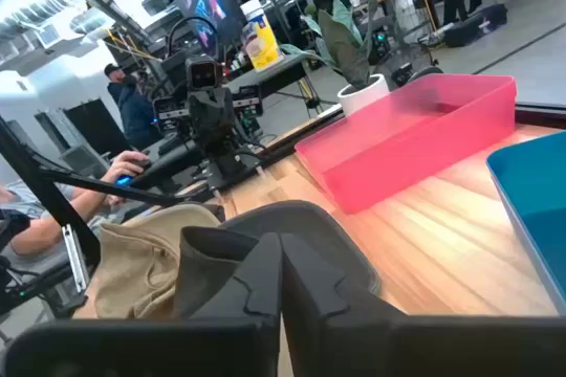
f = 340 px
Swinging the camera right or left: which one points it more away from the tan hat seen at (137, 270)?
Options: left | right
Answer: right
Answer false or true: in the wrist camera view, the gripper is to the left of the tan hat seen at (137, 270).
Options: true | false
Answer: false
